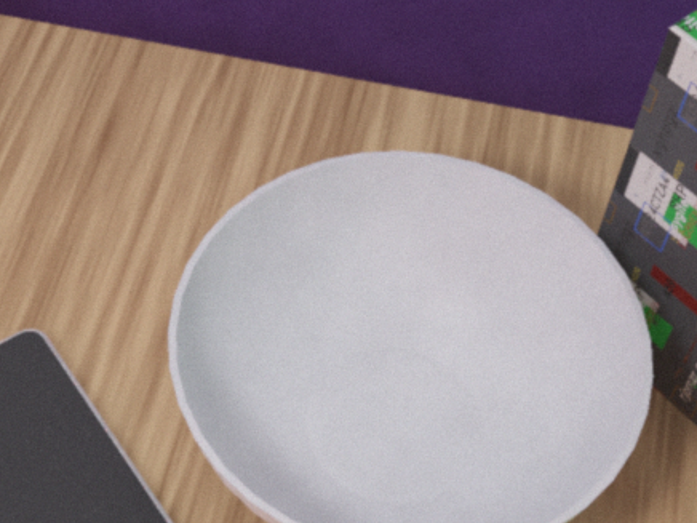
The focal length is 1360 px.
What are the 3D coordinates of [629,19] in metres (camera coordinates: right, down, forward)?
(0.216, -0.186, 1.074)

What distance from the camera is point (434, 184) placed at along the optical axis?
2.006 ft

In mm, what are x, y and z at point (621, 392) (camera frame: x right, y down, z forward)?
(111, 53, 561)

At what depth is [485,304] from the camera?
2.049 feet

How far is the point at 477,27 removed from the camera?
3.643ft

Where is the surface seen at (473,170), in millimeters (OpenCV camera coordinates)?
(55, -40, 601)

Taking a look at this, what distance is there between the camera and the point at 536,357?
610 millimetres

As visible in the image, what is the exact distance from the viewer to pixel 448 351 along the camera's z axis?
2.055 feet

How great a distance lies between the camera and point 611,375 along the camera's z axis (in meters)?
0.573

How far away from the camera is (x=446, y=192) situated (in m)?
0.612

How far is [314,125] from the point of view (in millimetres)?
709

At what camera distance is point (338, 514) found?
0.572 meters
